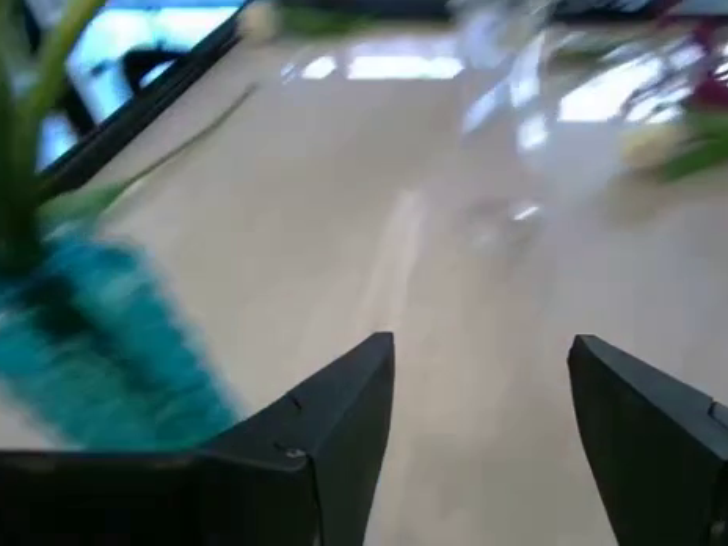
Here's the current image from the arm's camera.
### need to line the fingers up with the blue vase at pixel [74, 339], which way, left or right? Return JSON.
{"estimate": "left"}

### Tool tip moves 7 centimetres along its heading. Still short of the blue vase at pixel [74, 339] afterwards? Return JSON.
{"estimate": false}

